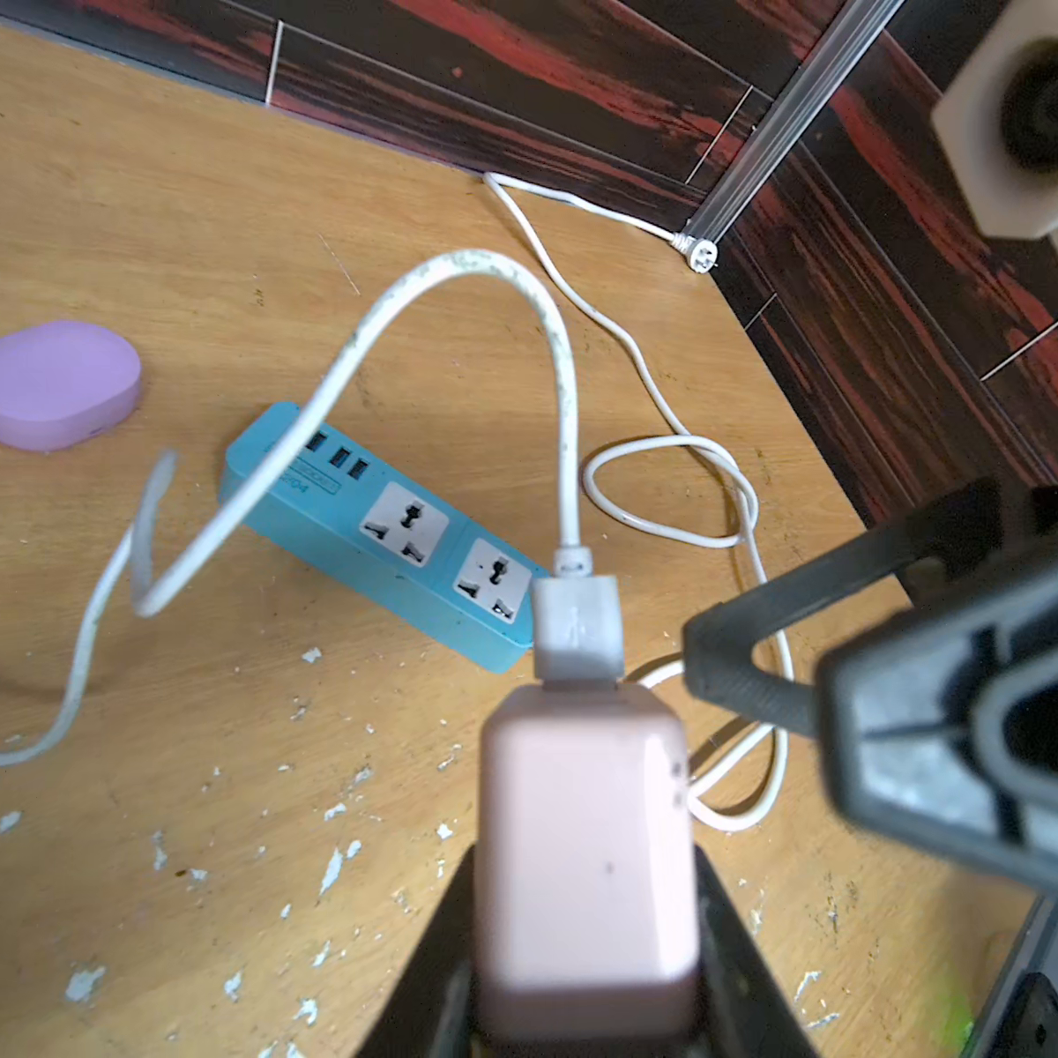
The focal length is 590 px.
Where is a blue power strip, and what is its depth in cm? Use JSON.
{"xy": [344, 512], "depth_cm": 26.6}
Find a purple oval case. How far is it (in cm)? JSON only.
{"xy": [50, 380], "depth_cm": 23.4}
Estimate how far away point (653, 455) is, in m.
0.47
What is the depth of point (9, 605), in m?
0.21
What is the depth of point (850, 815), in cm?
6.5
